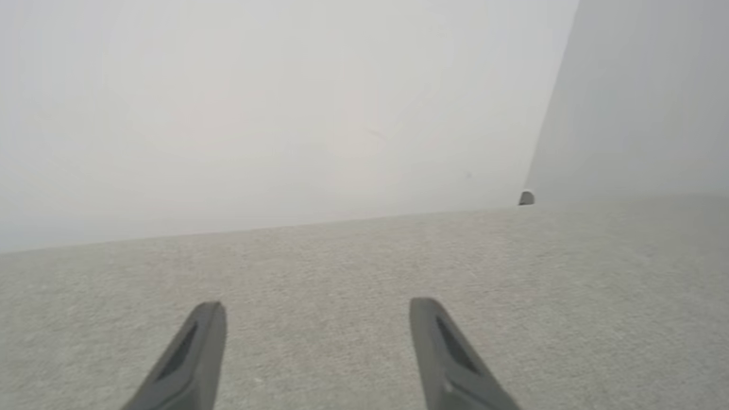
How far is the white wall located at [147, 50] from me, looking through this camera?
In this image, the depth of the white wall located at [147, 50] is roughly 44.4 cm.
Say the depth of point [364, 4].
From where the picture was taken, point [364, 4] is about 51.2 cm away.
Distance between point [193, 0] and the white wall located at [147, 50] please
The straight-line distance between point [193, 0] and the white wall located at [147, 50] is 6.6 cm.
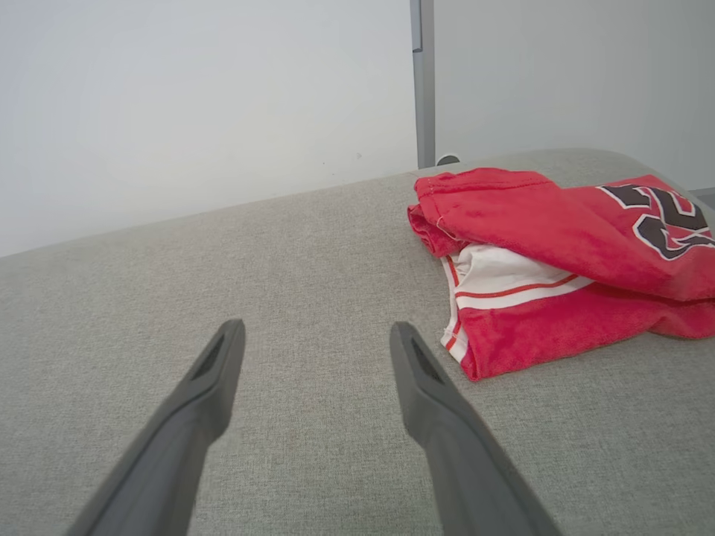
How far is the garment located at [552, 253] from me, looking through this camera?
In this image, the depth of the garment located at [552, 253] is roughly 25.9 cm.
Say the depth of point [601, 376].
From where the picture was taken, point [601, 376] is about 23.8 cm away.
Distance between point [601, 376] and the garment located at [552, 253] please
The straight-line distance between point [601, 376] and the garment located at [552, 253] is 8.1 cm.
